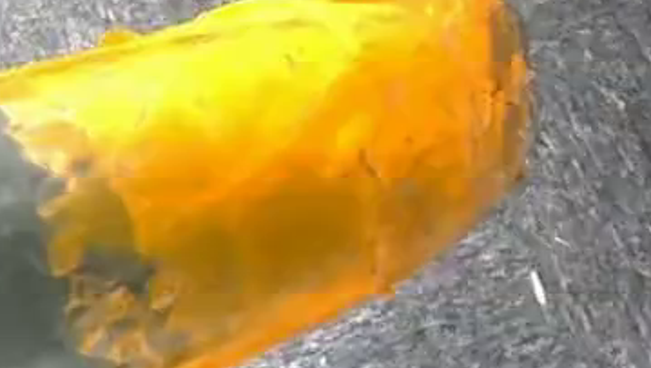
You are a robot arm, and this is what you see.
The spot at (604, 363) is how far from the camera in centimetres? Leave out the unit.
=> 56.5
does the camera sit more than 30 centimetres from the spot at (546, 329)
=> yes
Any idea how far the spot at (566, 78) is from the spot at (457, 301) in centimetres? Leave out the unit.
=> 18.8
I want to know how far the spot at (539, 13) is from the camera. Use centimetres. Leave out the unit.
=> 60.8
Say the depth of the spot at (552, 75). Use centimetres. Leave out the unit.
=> 59.9
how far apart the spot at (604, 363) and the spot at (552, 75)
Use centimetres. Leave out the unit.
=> 21.2
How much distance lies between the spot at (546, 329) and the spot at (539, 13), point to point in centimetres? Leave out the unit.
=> 23.9
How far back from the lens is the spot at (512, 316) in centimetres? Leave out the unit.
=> 59.2
